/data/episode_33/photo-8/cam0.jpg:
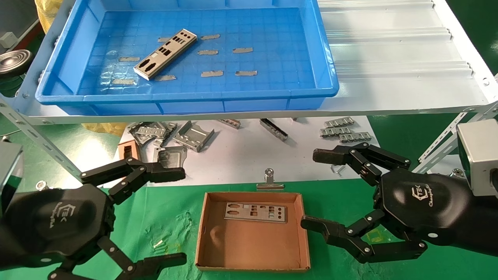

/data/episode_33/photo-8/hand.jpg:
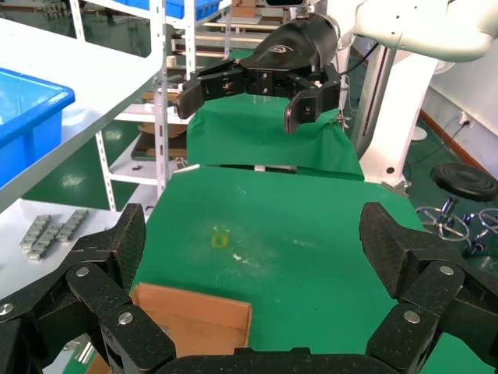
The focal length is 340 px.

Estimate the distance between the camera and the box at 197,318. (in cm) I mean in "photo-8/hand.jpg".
52.3

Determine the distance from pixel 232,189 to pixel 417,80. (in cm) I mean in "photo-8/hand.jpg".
142.0

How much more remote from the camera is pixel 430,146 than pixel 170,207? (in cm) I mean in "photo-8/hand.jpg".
270.6

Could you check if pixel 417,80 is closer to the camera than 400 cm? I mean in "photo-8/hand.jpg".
Yes

